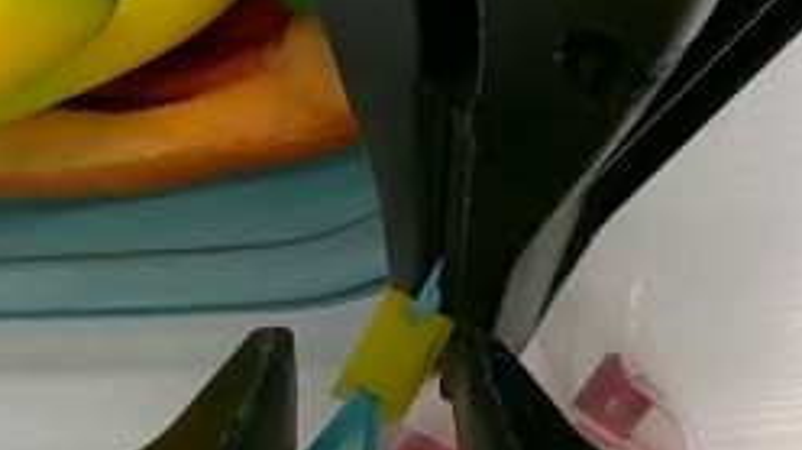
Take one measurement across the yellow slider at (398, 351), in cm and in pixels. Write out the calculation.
Real size ≈ 1.2 cm
Edge pixels: (375, 398), (420, 309)
Size in the image = sqrt((420 - 375)^2 + (398 - 309)^2) = 100 px
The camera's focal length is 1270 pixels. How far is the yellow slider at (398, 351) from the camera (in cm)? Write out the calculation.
Distance = focal length * real size / size in the image = 1270 * 1.2 / 100 = 15.2 cm
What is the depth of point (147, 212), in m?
0.369
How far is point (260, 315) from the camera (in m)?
0.357
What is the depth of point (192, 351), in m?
0.360
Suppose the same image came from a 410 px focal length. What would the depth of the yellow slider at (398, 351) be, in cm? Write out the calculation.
Distance = focal length * real size / size in the image = 410 * 1.2 / 100 = 4.9 cm
